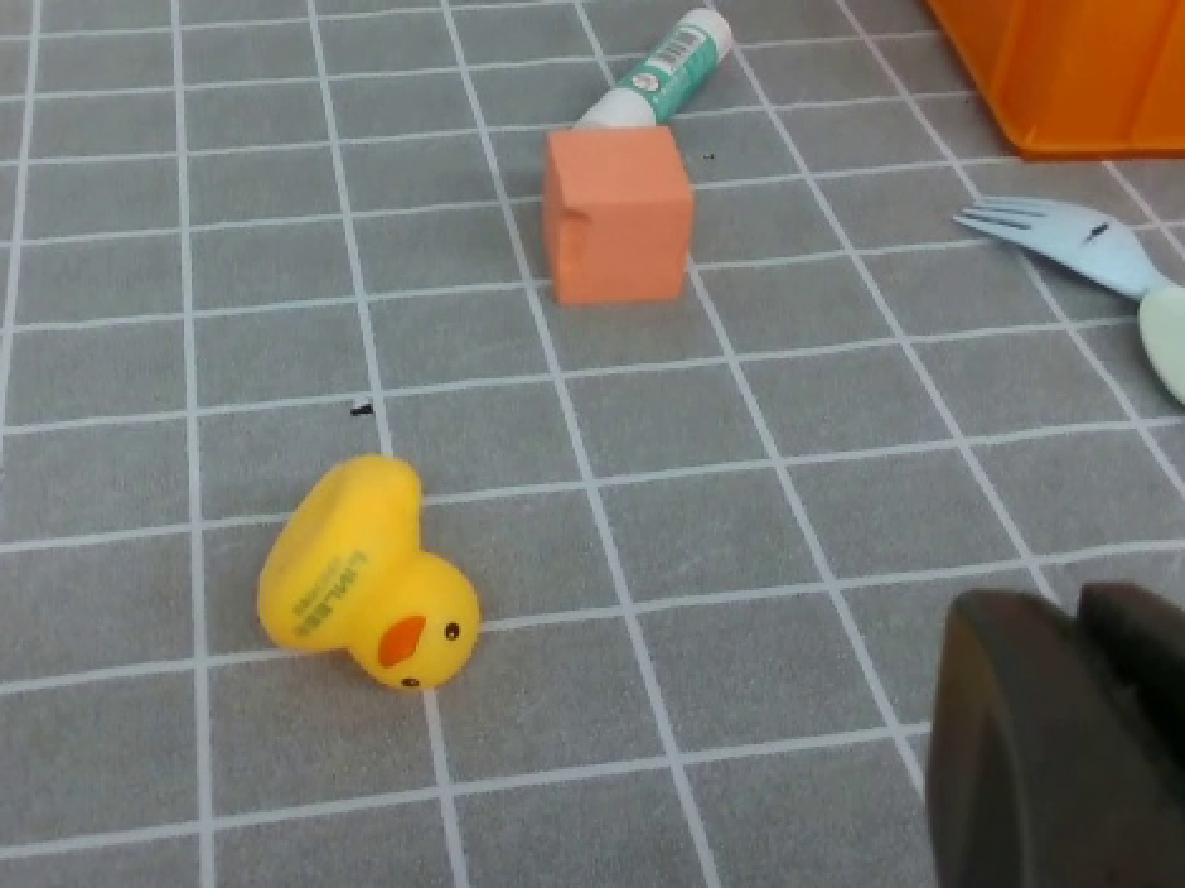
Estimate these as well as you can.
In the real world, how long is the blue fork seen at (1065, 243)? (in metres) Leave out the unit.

0.059

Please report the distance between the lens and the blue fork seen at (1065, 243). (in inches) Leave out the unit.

17.9

